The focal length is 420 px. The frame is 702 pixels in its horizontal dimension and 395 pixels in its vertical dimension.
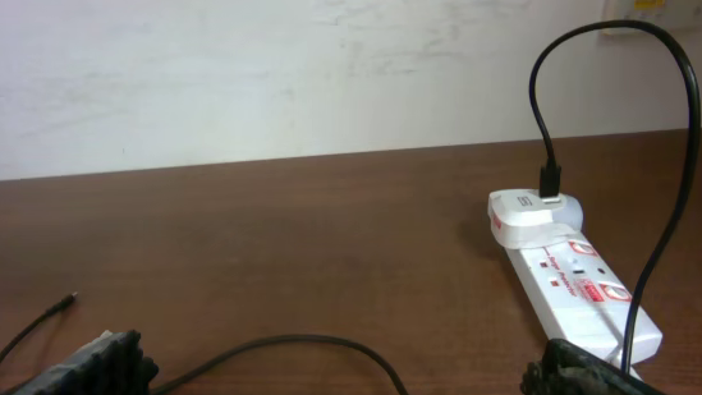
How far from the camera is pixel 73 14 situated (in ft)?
1.738

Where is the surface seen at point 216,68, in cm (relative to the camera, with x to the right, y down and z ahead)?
(-18.4, -17.7, 56.5)

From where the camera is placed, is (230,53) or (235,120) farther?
(235,120)

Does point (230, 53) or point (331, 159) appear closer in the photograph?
point (230, 53)

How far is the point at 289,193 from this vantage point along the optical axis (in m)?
0.531

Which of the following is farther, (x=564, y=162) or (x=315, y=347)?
(x=564, y=162)

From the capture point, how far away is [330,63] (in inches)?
22.14

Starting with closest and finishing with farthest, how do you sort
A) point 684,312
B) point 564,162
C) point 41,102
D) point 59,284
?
point 684,312
point 59,284
point 564,162
point 41,102

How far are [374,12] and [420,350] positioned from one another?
41.8cm

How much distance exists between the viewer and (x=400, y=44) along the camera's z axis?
0.550m

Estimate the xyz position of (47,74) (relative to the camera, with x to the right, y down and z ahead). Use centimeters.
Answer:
(-42.1, -17.1, 56.6)

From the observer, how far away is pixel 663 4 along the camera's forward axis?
51.6cm

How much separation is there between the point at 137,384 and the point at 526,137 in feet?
2.041

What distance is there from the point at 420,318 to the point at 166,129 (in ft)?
1.550

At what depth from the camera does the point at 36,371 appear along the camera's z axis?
308mm

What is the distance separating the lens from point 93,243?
1.515 feet

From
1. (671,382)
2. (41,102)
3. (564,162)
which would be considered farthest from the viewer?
(41,102)

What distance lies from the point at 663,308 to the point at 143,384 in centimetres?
36.5

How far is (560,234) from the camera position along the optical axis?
13.78 inches

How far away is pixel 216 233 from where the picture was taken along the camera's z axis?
46.1cm

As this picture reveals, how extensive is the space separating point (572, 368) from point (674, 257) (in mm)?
375

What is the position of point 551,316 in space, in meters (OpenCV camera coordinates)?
(0.142, 0.084, 0.294)

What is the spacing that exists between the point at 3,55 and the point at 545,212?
2.291 ft
